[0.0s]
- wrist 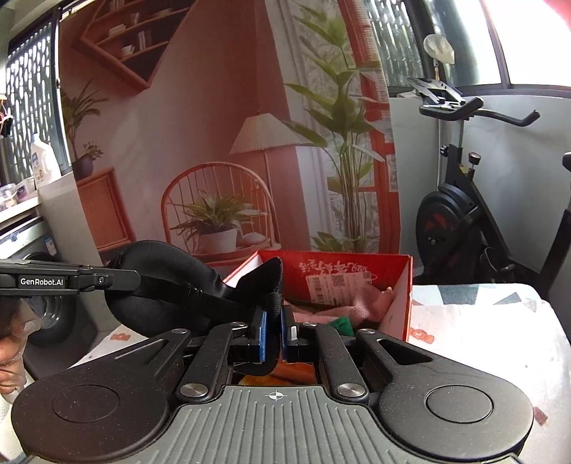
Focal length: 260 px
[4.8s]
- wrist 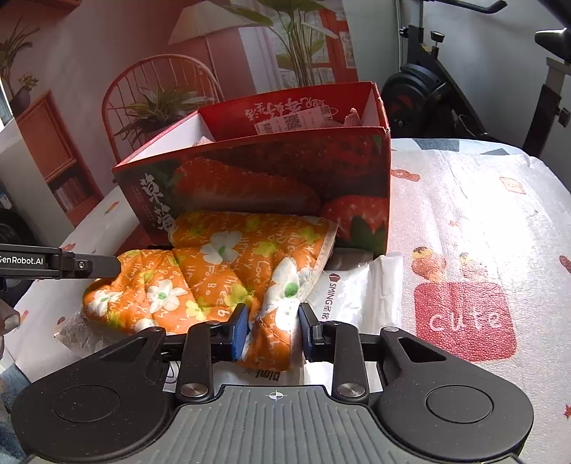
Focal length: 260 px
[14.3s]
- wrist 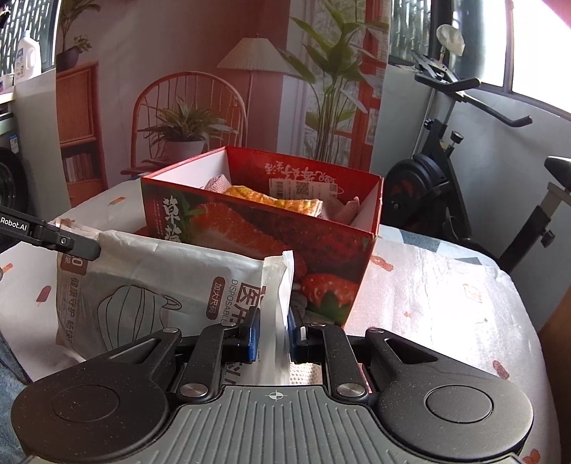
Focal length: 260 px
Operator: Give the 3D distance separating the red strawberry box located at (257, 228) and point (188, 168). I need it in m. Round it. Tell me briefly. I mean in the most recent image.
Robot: About 0.21m apart.
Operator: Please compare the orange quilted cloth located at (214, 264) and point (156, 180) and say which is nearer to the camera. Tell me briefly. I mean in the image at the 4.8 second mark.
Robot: It's the orange quilted cloth located at (214, 264).
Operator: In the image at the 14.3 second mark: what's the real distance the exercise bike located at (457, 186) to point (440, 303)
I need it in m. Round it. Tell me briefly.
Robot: I'd say 0.74m.
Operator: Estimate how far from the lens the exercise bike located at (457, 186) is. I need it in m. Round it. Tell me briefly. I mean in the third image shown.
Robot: It's roughly 0.83m from the lens.
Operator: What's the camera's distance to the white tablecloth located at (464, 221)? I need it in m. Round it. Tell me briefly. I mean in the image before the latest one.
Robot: About 0.25m.
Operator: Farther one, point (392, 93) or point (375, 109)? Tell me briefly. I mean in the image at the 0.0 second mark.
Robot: Point (392, 93) lies farther out.
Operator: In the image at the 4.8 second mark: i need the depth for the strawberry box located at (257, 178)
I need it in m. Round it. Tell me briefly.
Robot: That's 0.23m.
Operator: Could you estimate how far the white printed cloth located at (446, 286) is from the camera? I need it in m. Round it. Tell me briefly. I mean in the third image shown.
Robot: About 0.39m.
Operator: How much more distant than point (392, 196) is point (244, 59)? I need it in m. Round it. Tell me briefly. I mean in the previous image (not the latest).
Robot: It's 0.39m deeper.
